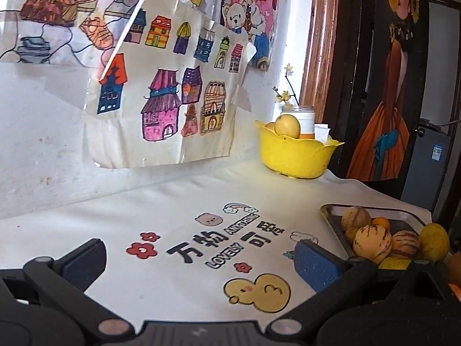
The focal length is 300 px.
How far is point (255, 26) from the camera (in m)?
0.603
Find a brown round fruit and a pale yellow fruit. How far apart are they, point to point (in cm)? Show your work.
Brown round fruit: at (372, 243), depth ≈ 30.2 cm
Pale yellow fruit: at (286, 125), depth ≈ 58.5 cm
Difference in the image plane ≈ 18.3 cm
Depth difference = 58.5 - 30.2 = 28.3 cm
Straight-line distance = sqrt(difference in the image plane^2 + depth difference^2) = sqrt(18.3^2 + 28.3^2) = 33.7 cm
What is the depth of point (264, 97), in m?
0.723
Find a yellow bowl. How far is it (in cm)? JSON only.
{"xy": [286, 155], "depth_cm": 61.5}
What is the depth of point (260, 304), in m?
0.238
